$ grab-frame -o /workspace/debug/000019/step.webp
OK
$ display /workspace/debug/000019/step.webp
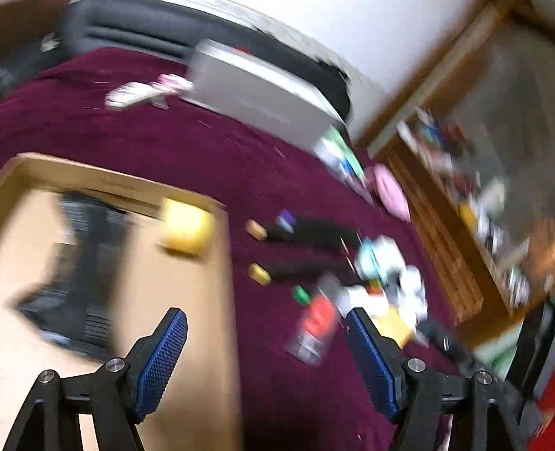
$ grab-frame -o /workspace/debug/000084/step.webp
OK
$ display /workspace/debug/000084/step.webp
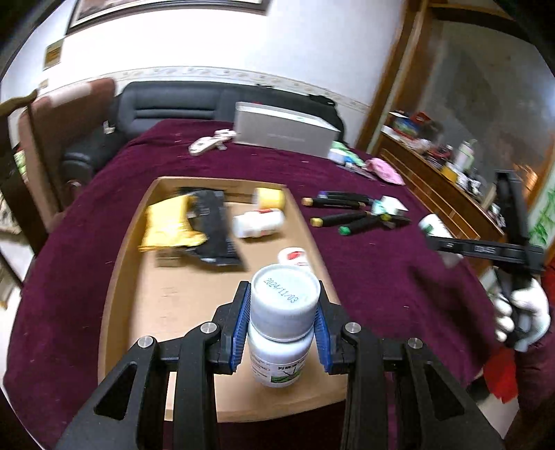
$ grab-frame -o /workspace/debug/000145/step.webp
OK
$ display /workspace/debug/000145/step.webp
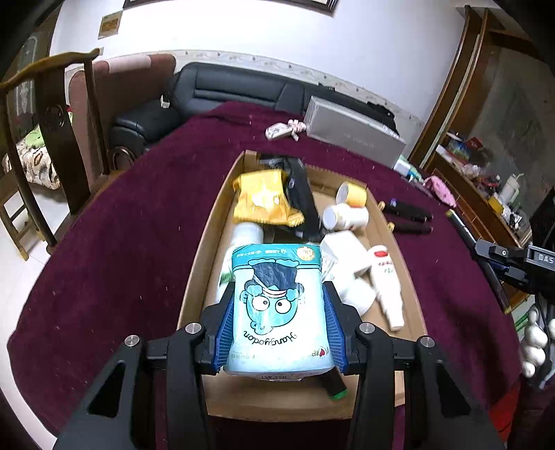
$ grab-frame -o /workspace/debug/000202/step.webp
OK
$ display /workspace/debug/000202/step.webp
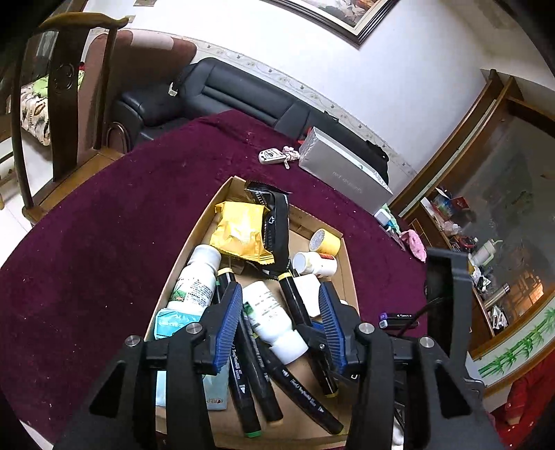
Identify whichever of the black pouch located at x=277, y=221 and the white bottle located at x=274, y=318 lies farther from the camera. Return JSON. {"value": "black pouch"}
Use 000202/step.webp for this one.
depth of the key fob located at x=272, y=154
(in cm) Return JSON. {"value_cm": 46.4}
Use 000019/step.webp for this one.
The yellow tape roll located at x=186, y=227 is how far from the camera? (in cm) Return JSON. {"value_cm": 19.8}
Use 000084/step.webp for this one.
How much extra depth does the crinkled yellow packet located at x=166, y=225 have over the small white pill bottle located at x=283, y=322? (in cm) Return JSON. {"value_cm": 11.6}
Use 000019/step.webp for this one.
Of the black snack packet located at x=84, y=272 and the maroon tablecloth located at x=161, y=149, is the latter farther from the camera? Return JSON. {"value": true}
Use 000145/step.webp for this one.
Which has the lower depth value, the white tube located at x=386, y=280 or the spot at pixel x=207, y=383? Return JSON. {"value": "spot at pixel x=207, y=383"}
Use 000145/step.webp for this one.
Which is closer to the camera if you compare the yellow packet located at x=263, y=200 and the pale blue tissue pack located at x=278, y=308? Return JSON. {"value": "pale blue tissue pack"}
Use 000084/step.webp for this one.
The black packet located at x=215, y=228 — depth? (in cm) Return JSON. {"value_cm": 23.0}
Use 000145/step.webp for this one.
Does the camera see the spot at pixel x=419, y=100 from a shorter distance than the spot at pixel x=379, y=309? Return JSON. {"value": false}
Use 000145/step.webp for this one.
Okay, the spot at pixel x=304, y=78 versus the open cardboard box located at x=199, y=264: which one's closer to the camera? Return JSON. {"value": "open cardboard box located at x=199, y=264"}
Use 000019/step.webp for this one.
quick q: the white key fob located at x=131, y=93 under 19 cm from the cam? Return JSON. {"value": false}
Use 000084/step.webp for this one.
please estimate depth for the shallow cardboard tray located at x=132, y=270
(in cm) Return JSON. {"value_cm": 18.2}
